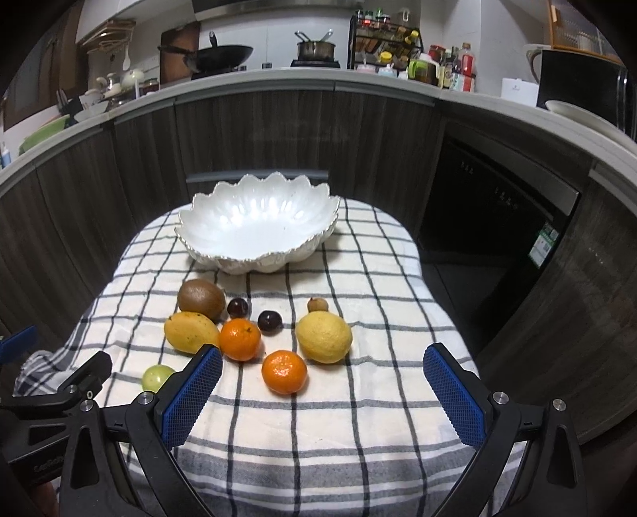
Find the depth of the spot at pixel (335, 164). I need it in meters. It's about 0.839 meters away.
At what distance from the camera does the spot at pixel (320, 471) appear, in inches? Depth: 6.8 inches.
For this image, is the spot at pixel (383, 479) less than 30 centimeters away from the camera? yes
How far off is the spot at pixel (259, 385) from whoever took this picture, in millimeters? Its depth is about 238 millimeters.
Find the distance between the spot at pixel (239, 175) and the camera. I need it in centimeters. 85.6 centimeters.
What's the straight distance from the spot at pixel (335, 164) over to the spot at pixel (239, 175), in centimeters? Just about 36.8 centimeters.
